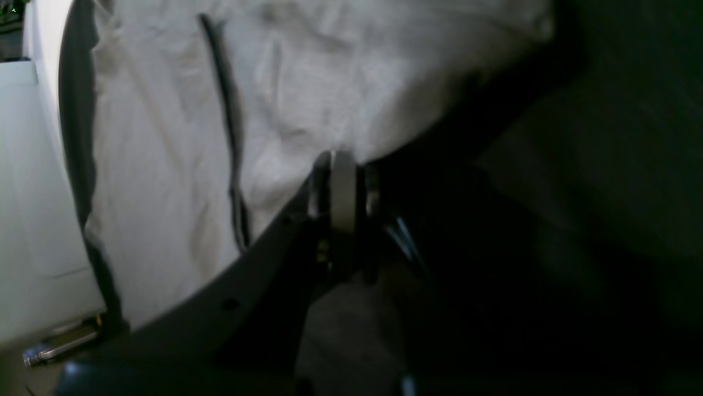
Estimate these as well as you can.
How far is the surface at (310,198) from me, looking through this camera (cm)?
~9.4 centimeters.
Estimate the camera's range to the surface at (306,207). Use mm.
~90 millimeters.
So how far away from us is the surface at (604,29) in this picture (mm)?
~83 millimeters.
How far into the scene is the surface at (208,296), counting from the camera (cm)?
~6.0 centimeters.
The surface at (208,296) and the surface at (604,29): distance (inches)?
~4.8 inches.
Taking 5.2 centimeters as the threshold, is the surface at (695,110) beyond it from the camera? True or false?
True.
